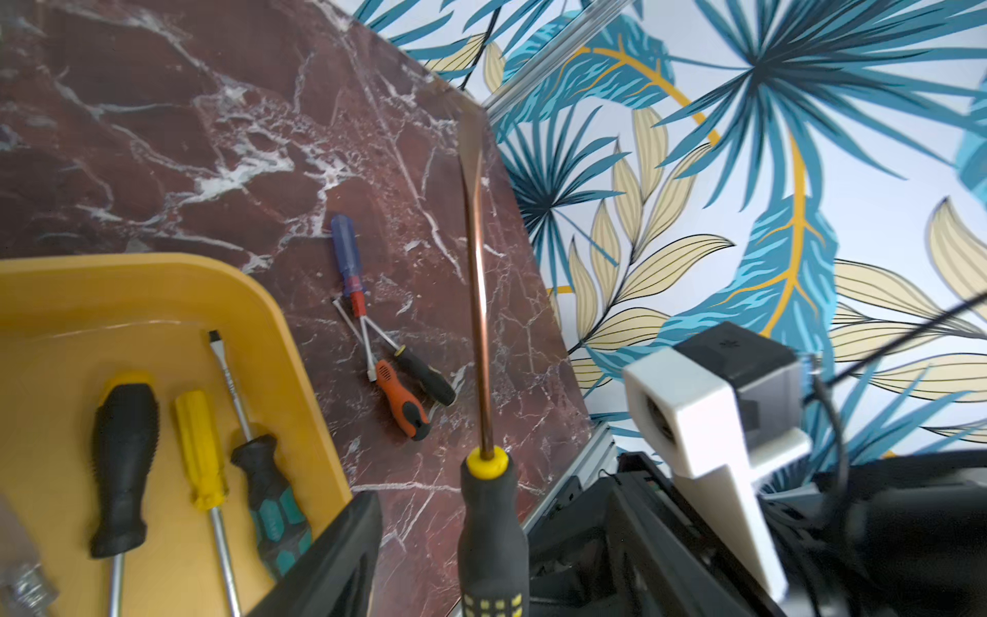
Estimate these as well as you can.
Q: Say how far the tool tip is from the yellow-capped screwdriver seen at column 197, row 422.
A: Around 0.219 m
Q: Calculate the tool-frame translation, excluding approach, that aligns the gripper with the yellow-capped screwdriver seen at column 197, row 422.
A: Left 0.184 m, down 0.069 m
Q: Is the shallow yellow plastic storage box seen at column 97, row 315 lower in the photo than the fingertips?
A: No
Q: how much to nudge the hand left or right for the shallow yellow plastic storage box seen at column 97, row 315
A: Left 0.228 m
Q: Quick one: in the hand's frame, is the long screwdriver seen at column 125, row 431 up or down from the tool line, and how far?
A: Down 0.051 m
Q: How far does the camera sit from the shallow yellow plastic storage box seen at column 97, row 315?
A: Around 0.199 m
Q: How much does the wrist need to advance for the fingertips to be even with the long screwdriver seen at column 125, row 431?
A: Around 0.075 m
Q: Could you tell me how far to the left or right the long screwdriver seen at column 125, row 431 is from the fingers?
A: Left 0.197 m
